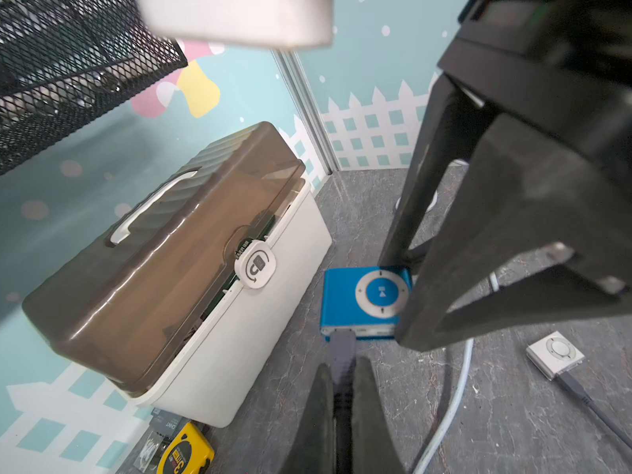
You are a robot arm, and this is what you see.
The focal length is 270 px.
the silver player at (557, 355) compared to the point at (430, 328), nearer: the point at (430, 328)
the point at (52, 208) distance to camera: 14.1 inches
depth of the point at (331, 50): 20.9 inches
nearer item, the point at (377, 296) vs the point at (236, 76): the point at (377, 296)
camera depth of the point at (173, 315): 11.2 inches
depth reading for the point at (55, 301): 11.2 inches
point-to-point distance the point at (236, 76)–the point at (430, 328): 22.4 inches
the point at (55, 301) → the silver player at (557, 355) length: 19.4 inches
